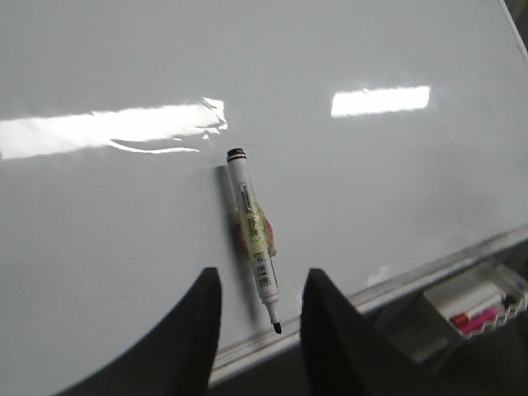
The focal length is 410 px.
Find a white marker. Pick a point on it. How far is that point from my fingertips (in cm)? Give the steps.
Where the fingertips would meet: pixel (263, 297), depth ≈ 11.6 cm
White marker: pixel (250, 212), depth ≈ 30.6 cm
Forward = object depth − fingertip depth = 30.6 − 11.6 = 19.0 cm
Right of the fingertips ≈ -1.0 cm
Down from the fingertips ≈ -1.0 cm
Distance = √(forward² + right² + down²) = √(19.0² + (-1.0)² + (-1.0)²) = 19.1 cm
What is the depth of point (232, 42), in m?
0.376
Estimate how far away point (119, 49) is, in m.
0.314
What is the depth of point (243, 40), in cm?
38.4
